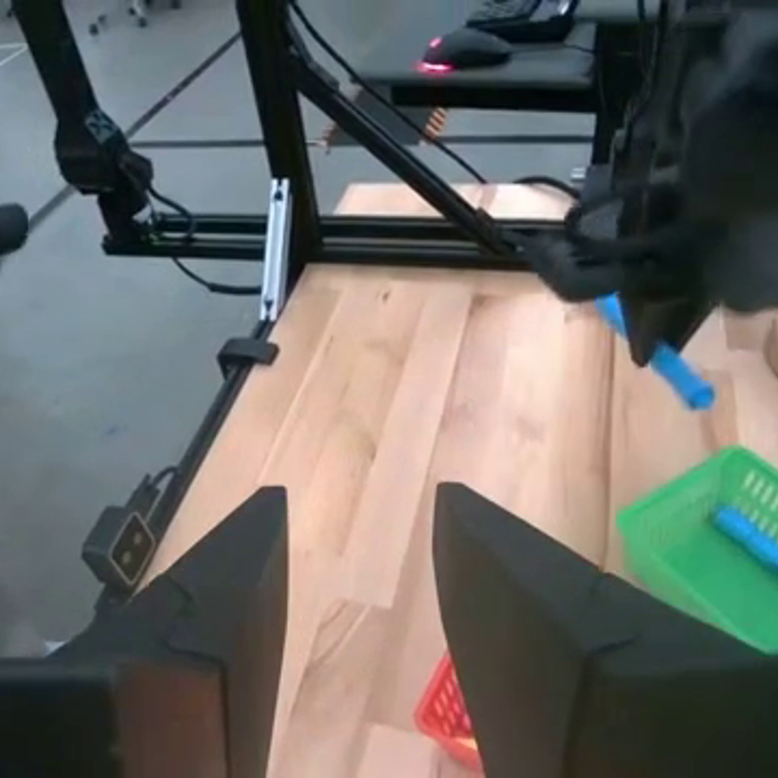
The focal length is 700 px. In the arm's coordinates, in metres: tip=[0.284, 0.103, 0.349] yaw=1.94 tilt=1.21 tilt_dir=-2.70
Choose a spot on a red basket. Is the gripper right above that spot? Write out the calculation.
Red basket: pixel (441, 714)
Going straight down, the gripper lands: below the picture
Gap right in the picture: about 0.016 m
Gap up in the picture: about 0.108 m
Picture right, in the arm's axes = (cos(yaw), sin(yaw)) = (cos(1.94), sin(1.94)) = (-0.361, 0.933)
Picture up, in the arm's axes = (-sin(yaw), cos(yaw)) = (-0.933, -0.361)
Move = gap right * picture right + gap up * picture up = 0.016 * (-0.361, 0.933) + 0.108 * (-0.933, -0.361) = (-0.107, -0.024) m
Goal = tip + move = (0.284, 0.103) + (-0.107, -0.024) = (0.177, 0.079) m
Distance to move = sqrt((-0.107)^2 + (-0.024)^2) = 0.110 m
Lined up (within 0.02 m)? 0.110 >= 0.02, so no
